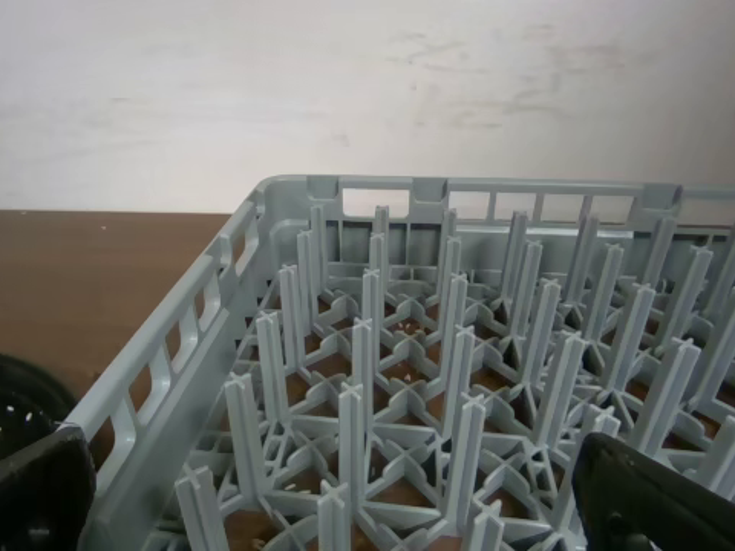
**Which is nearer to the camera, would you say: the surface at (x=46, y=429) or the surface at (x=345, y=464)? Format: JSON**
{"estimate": "surface at (x=345, y=464)"}

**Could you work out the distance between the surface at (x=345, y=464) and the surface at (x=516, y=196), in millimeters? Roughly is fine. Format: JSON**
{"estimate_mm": 345}

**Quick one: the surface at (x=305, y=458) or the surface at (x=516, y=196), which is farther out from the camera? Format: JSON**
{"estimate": "surface at (x=516, y=196)"}

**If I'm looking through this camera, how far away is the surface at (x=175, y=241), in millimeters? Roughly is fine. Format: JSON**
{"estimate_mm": 567}

